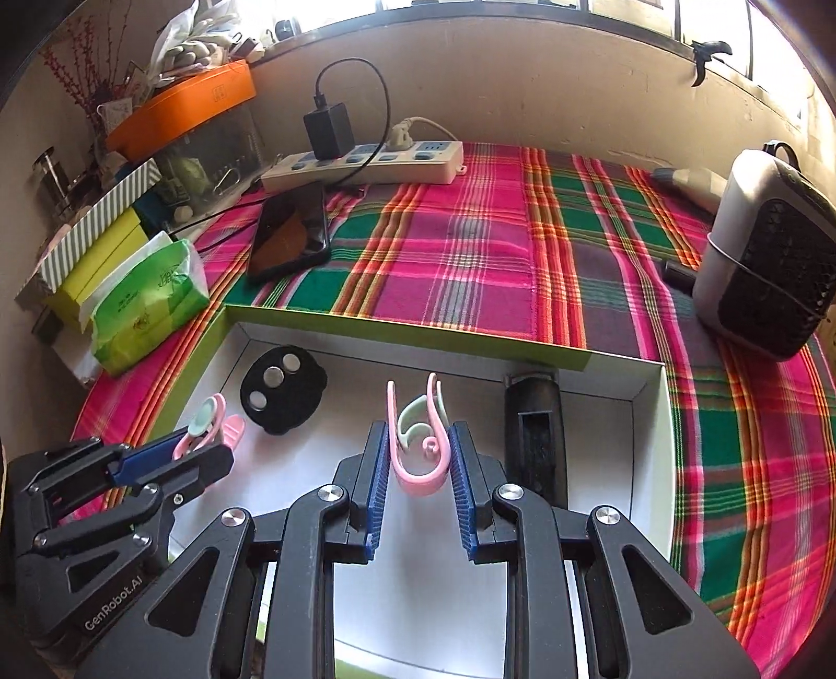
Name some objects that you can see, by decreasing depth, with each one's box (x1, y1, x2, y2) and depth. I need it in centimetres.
- black power adapter: [304, 95, 355, 160]; 29.3 cm
- white power strip: [262, 141, 467, 193]; 27.9 cm
- black smartphone: [247, 182, 331, 283]; 25.5 cm
- black plastic device: [662, 260, 697, 296]; 17.8 cm
- black oval object: [240, 345, 328, 435]; 15.2 cm
- black plastic device: [505, 373, 568, 509]; 11.4 cm

